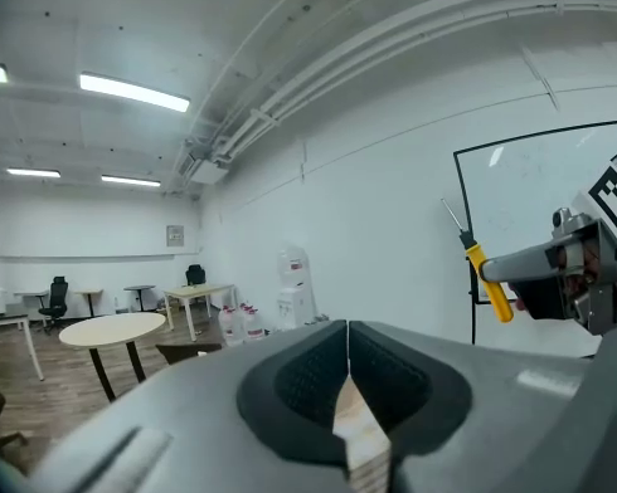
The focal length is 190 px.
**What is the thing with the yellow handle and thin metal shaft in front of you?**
A screwdriver

**Give me the depth of the spot at pixel column 479, row 171. Report lengths in cm. No need to be exact.**
Roughly 71cm.

**Estimate, in the real 3D scene, the distance from the spot at pixel column 236, row 149 to the spot at pixel column 256, row 169. Report lengths in cm. No need to be exact.**
Roughly 46cm.

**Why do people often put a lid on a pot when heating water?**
A lid traps heat and steam, so the water boils faster and uses less energy.

**Next, the distance between the screwdriver at pixel column 495, row 296 and the spot at pixel column 479, row 171. Report lengths in cm. No need to be exact.**
Roughly 103cm.

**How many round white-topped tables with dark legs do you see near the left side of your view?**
One

**Please tell me the depth of the screwdriver at pixel column 495, row 296 as seen from the camera. Report lengths in cm. No need to be exact.**
Roughly 13cm.

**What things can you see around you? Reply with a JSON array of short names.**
["screwdriver", "whiteboard", "round table", "rectangular table", "office chairs", "water dispenser", "large water bottles", "ceiling lights", "pipes", "gripper"]

